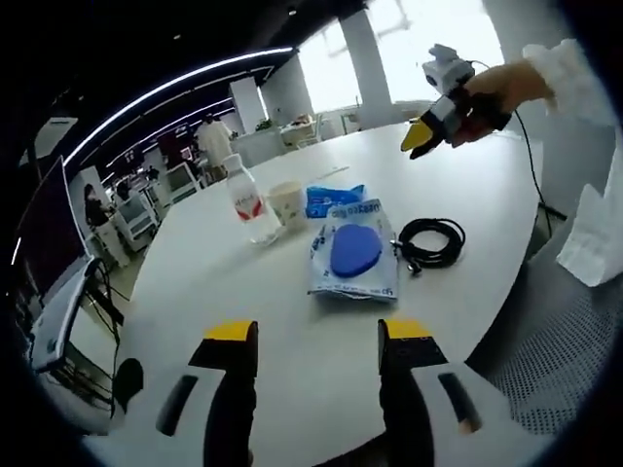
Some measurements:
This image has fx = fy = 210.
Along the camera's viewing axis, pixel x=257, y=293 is 11.2 in out.
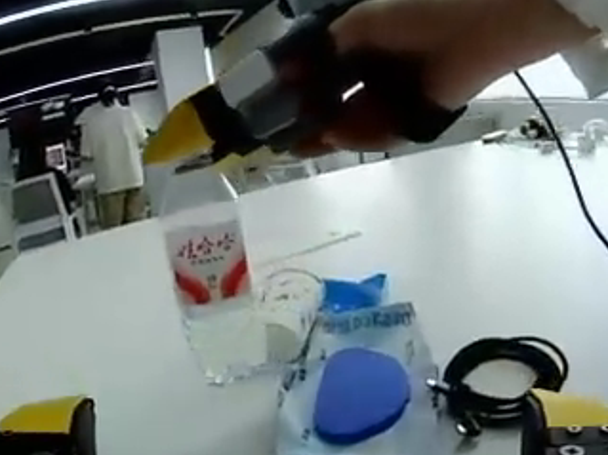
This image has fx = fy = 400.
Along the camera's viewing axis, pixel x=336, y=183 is 45.6 in out.
